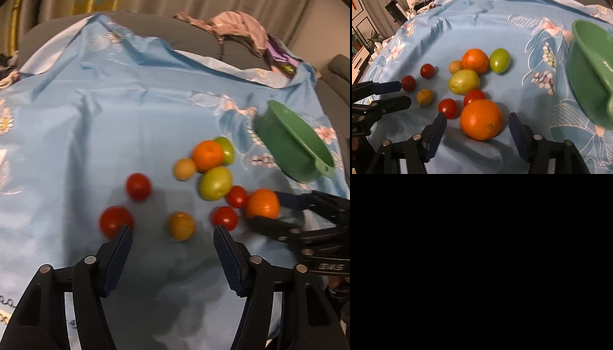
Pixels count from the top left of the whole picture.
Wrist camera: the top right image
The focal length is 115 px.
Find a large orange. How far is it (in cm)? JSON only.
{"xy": [481, 119], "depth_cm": 10.5}
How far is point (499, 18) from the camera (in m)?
0.243
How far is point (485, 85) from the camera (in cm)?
17.3
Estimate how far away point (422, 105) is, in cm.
16.1
